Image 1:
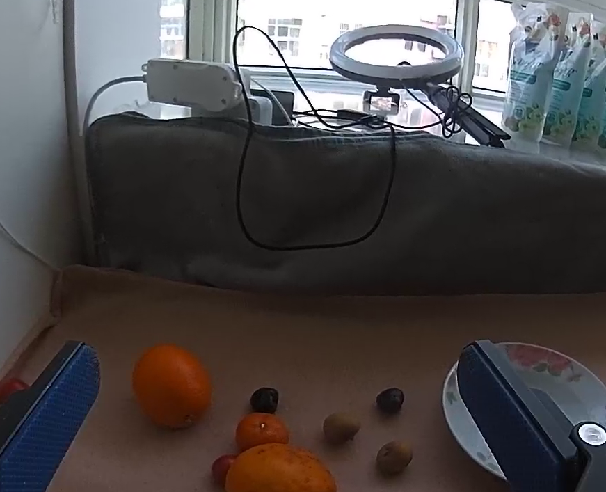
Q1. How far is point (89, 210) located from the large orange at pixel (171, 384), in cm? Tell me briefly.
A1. It comes to 26.4 centimetres.

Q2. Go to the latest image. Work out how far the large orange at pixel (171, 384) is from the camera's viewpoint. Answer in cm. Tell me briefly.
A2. About 31.1 centimetres.

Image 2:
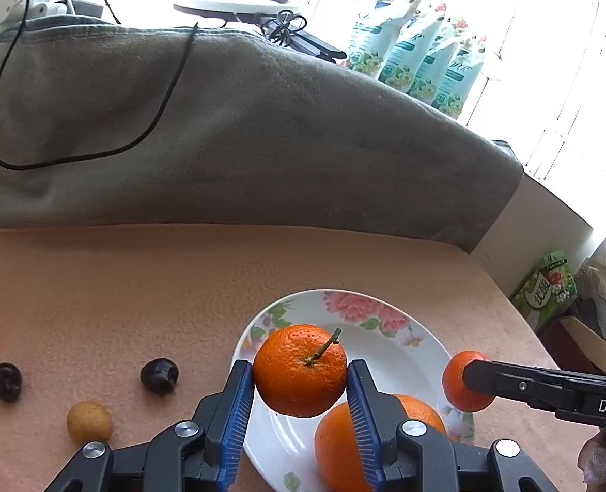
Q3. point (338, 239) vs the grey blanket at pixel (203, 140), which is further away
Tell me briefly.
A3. That would be point (338, 239).

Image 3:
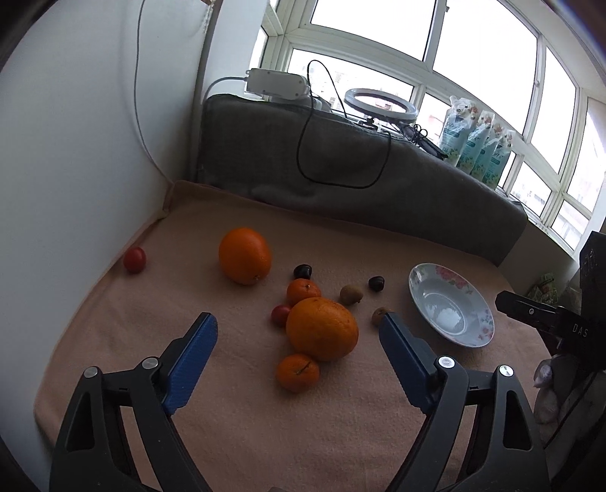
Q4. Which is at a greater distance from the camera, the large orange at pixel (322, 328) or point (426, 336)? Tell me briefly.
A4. I'd go with point (426, 336).

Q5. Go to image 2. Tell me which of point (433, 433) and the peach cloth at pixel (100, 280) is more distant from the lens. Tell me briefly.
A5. The peach cloth at pixel (100, 280) is further.

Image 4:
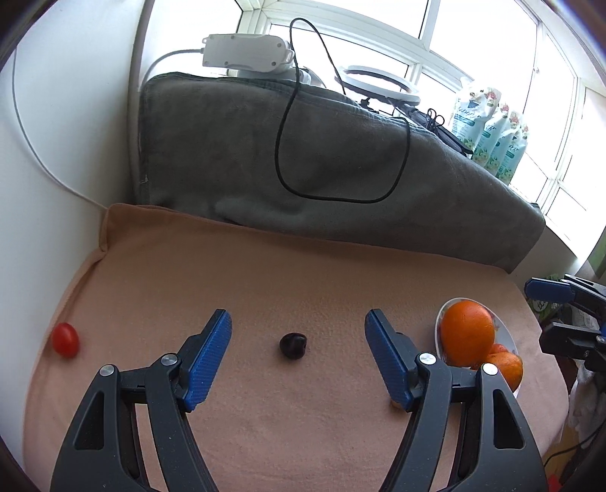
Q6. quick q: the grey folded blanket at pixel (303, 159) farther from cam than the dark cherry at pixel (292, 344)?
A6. yes

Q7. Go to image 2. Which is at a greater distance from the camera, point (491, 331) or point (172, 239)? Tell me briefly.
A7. It would be point (491, 331).

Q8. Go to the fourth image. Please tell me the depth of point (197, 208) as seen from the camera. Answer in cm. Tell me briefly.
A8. Its depth is about 29.1 centimetres.

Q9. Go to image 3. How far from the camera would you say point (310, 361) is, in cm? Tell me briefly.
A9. Its depth is about 18.7 centimetres.

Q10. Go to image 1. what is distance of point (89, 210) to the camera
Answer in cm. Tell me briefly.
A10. Looks like 46.7 centimetres.

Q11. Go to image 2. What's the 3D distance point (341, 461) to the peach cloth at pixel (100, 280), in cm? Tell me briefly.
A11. Somewhere around 21.9 centimetres.

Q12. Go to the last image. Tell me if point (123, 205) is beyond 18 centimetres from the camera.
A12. yes

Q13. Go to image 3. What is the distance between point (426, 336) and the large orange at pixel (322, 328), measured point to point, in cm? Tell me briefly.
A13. It's about 17.8 centimetres.

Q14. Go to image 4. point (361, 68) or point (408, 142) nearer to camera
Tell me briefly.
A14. Pretty sure it's point (408, 142).

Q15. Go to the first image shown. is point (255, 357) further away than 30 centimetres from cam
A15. yes

